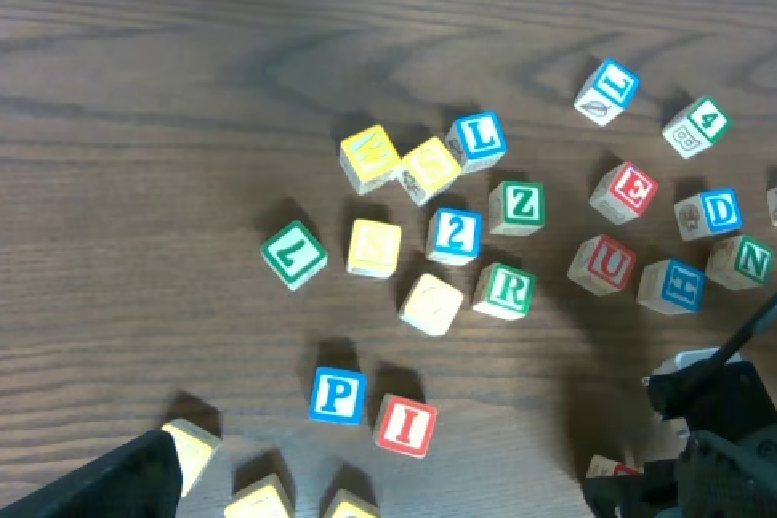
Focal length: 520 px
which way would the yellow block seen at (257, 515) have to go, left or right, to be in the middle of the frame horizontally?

right

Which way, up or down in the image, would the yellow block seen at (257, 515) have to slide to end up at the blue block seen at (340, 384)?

up

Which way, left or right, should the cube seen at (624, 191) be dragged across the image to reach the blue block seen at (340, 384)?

left

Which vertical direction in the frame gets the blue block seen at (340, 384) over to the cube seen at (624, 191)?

up

